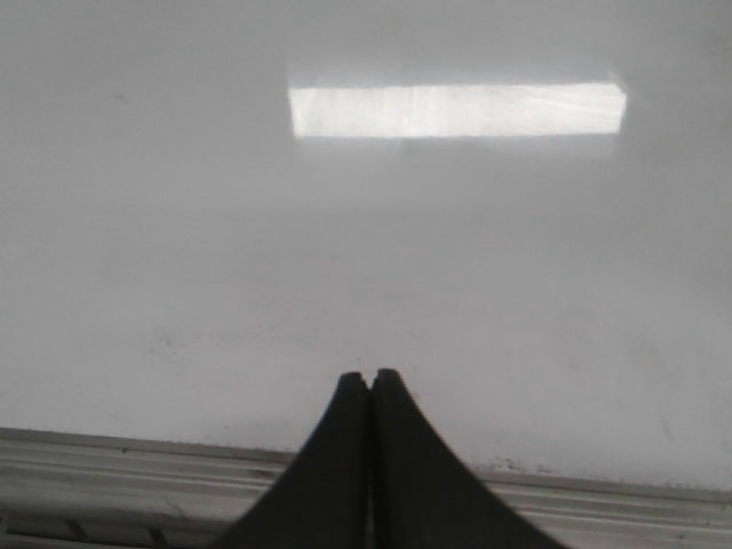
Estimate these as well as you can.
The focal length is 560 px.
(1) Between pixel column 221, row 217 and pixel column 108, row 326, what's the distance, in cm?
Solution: roughly 4.7 centimetres
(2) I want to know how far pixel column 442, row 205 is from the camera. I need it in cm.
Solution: roughly 15.9 centimetres
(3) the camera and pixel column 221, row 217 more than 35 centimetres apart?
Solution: no
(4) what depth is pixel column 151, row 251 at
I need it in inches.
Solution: roughly 6.5 inches
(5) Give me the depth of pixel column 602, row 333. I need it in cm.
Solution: roughly 15.8 centimetres
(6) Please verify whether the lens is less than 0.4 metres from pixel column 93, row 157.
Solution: yes
